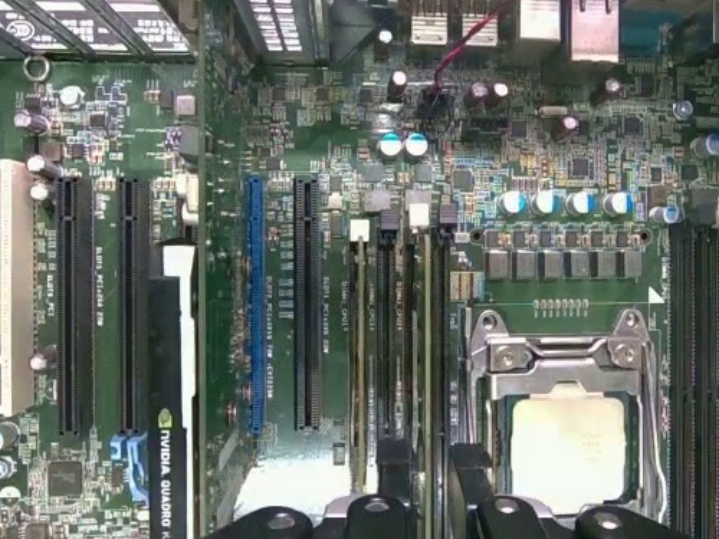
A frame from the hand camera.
So how far away from us is the spot at (335, 384) in this picture?
A. 0.42 meters
B. 0.81 meters
C. 0.21 meters
C
What's the distance to the processor socket at (570, 436) from the camera position?
A. 0.43 meters
B. 0.21 meters
B
ok so the spot at (711, 462) and the spot at (468, 516), which one is further away from the camera in this shot
A. the spot at (468, 516)
B. the spot at (711, 462)
B
